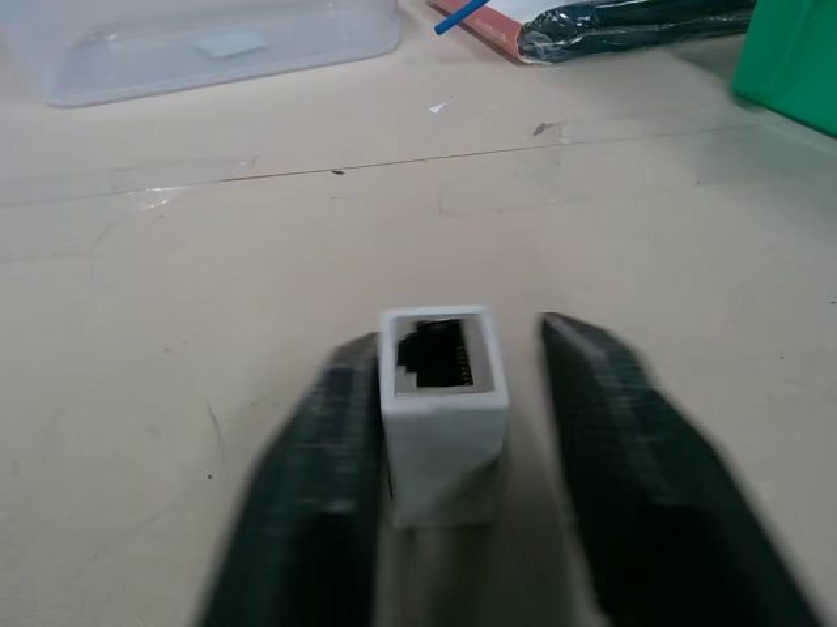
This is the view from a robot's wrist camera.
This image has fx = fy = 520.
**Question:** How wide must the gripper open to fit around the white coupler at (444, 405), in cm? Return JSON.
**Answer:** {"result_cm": 2.0}

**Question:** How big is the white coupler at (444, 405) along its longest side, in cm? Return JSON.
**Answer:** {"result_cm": 3.8}

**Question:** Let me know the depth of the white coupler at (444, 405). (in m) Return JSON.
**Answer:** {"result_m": 0.080}

